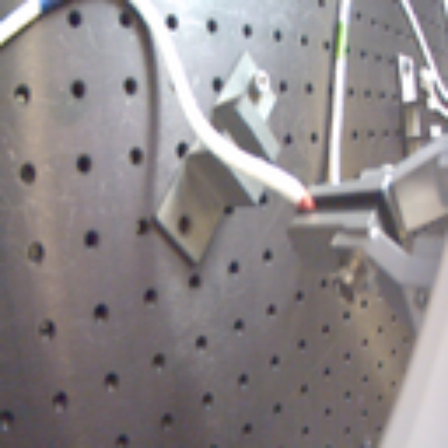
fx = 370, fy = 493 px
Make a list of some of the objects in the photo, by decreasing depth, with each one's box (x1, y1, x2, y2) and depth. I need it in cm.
- gray metal bracket: [399, 52, 427, 154], 30.4 cm
- gray metal bracket: [154, 52, 280, 262], 16.9 cm

